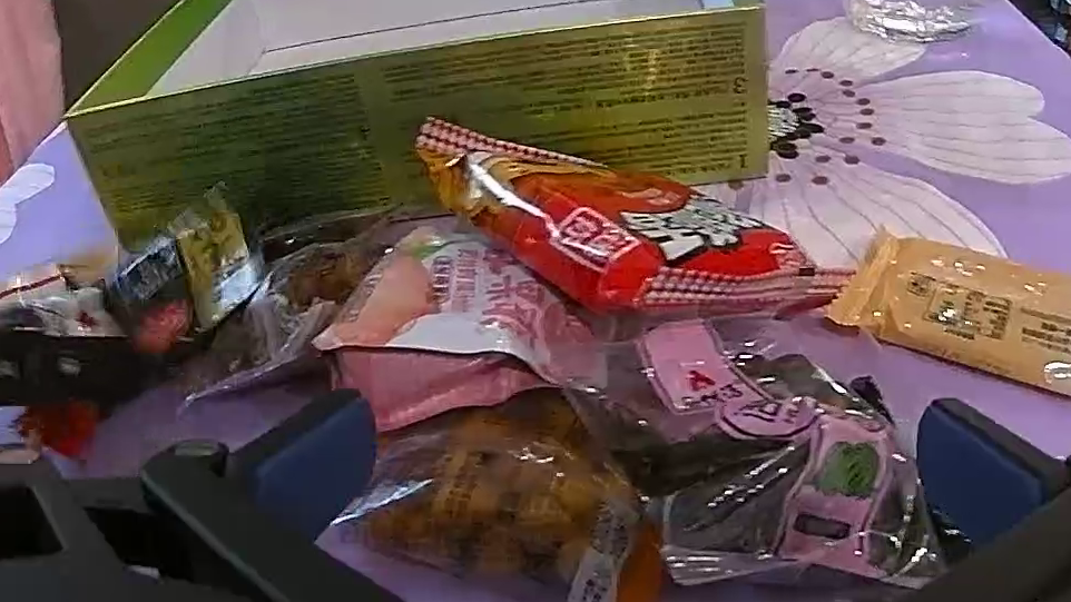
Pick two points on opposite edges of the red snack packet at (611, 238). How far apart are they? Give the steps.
Physical span: about 12.0 cm
Opposite edges: (437, 194), (833, 295)
Span in pixels = sqrt((833 - 437)^2 + (295 - 194)^2) = 409 px
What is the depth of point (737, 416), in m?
0.164
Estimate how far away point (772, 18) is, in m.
0.433
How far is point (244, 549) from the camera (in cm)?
6.5
